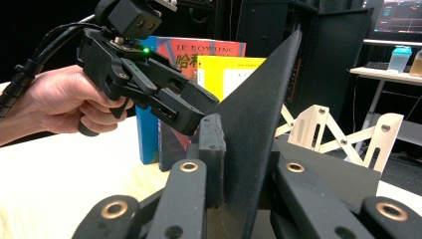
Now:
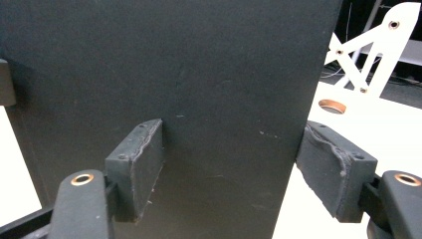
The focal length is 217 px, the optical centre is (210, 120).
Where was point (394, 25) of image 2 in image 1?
[386, 128]
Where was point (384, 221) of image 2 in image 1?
on the gripper
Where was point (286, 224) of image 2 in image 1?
out of view
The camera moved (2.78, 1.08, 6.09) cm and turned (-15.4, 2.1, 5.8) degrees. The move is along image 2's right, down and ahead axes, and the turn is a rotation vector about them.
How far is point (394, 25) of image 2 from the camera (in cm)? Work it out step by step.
Match in image 1: (386, 128)
Lens distortion: small
With the camera's turn undone = (386, 128) rotated by (15.4, -2.1, -5.8) degrees = (376, 52)
Parallax in y = 52 − 25 = 27 px
Pixels from centre = 52 − 120 = -68 px
Depth = (focal length × move down − pixels from centre × move ahead) ÷ parallax = (217 × 1.08 − (-68) × 6.09) ÷ 27 = (234.36 − (-414.12)) ÷ 27 = 648.48 ÷ 27 = 24.0 cm
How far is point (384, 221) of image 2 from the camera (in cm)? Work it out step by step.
Match in image 1: it moves with the camera, so can't triangulate
Depth ≈ 5.5 cm
